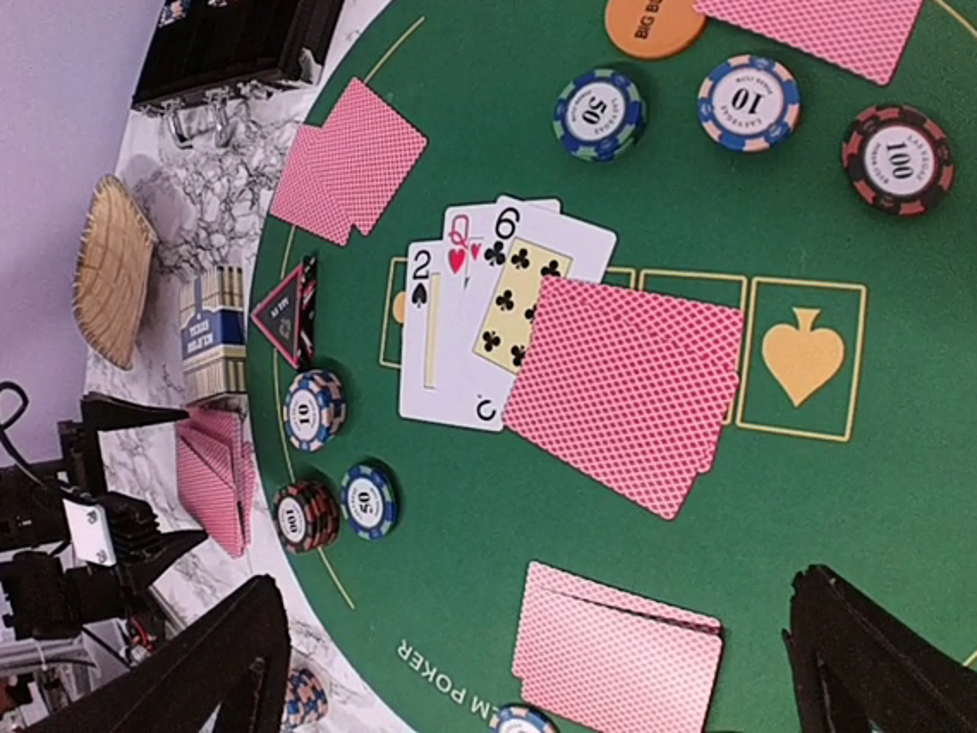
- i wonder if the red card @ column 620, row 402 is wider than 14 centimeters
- No.
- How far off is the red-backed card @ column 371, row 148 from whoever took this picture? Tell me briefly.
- 31.8 centimeters, roughly.
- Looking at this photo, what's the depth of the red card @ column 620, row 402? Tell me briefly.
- That's 23.3 centimeters.
